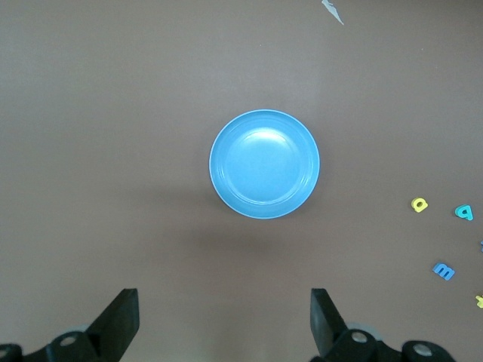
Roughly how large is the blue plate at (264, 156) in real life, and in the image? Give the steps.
Physical span ≈ 19.5 cm
Edges: (225, 202), (303, 125)
Apparent span = √((303 - 225)² + (202 - 125)²) = 110 px
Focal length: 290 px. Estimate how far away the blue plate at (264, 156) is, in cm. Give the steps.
Depth = focal length · physical span / apparent span = 290 · 19.5 / 110 = 51.4 cm
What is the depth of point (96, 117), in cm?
53.1
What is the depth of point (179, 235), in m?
0.567
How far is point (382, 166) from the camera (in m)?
0.547
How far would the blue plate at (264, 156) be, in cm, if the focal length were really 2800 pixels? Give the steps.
Depth = focal length · physical span / apparent span = 2800 · 19.5 / 110 = 496.4 cm
